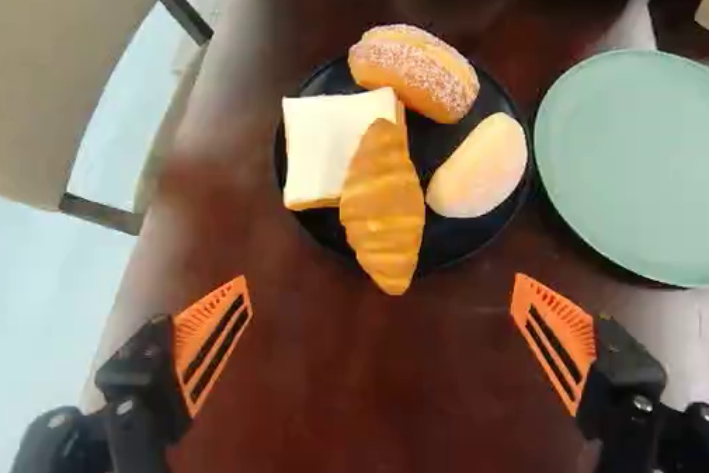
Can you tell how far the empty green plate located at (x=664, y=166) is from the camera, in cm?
about 33.7 centimeters

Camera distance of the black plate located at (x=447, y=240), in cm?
about 31.4 centimeters

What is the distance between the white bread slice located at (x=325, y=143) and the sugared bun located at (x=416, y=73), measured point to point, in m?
about 0.109 meters

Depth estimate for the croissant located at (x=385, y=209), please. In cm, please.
about 25.5 centimeters

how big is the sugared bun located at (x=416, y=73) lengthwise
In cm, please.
about 13.0 centimeters

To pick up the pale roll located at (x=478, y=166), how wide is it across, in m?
about 0.062 meters

